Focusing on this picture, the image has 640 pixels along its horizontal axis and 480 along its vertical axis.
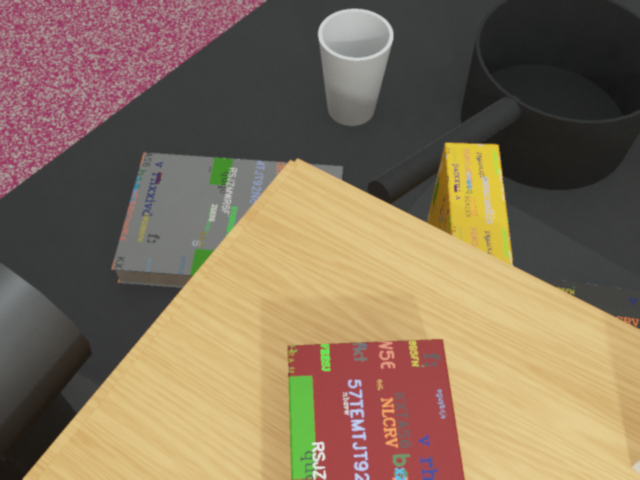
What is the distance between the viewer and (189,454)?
33.0 cm

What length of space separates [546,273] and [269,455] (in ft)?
1.232

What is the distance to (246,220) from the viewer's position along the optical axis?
399 mm

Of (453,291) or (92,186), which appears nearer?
(453,291)

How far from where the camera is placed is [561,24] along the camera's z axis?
71.6 centimetres

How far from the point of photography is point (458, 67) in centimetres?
76.3

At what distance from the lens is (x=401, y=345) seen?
33.0cm

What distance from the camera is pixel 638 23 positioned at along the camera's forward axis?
66.8 centimetres

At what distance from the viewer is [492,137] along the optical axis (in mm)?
661

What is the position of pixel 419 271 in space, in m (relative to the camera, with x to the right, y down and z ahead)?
(0.053, 0.017, 0.383)

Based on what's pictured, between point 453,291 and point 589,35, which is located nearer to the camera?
point 453,291

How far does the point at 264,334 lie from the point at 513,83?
19.34 inches

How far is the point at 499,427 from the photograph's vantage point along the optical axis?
13.29 inches

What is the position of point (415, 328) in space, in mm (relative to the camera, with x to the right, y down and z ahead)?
(48, 45, 365)

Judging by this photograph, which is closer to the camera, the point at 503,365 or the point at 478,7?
the point at 503,365

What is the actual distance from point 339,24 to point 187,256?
259mm

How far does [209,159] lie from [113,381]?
1.133ft
